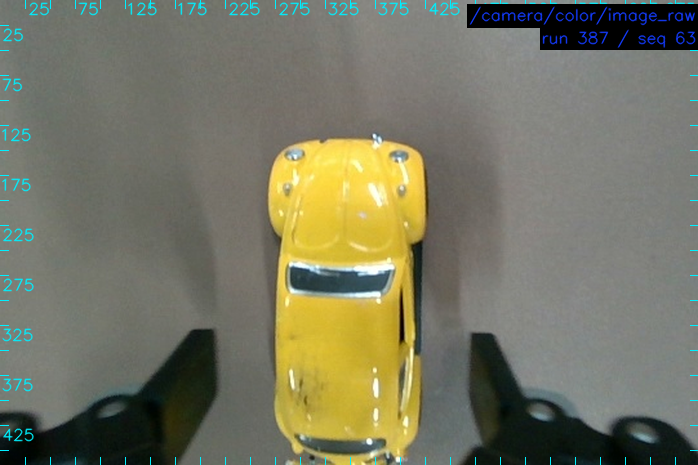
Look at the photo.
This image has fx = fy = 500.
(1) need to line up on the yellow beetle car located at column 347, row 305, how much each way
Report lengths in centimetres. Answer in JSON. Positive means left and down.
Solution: {"left_cm": -0.2, "down_cm": -2.8}
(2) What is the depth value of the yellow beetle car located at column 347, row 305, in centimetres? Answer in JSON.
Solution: {"value_cm": 12.9}
